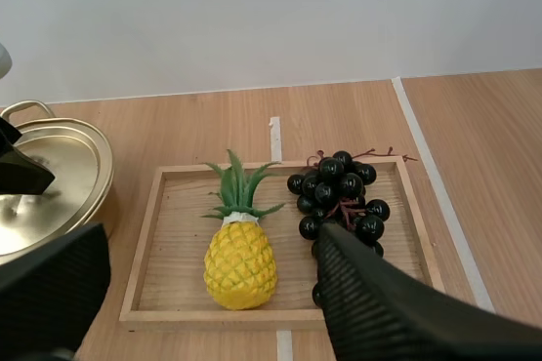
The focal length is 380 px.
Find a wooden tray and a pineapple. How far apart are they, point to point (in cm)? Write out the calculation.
Wooden tray: at (167, 299), depth ≈ 32.7 cm
Pineapple: at (240, 267), depth ≈ 28.0 cm
Difference across the image ≈ 7.9 cm
Depth difference = 32.7 − 28.0 = 4.7 cm
Straight-line distance = √(difference across the image² + depth difference²) = √(7.9² + 4.7²) = 9.2 cm
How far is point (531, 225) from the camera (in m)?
0.345
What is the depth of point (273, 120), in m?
0.472
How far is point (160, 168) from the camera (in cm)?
40.7
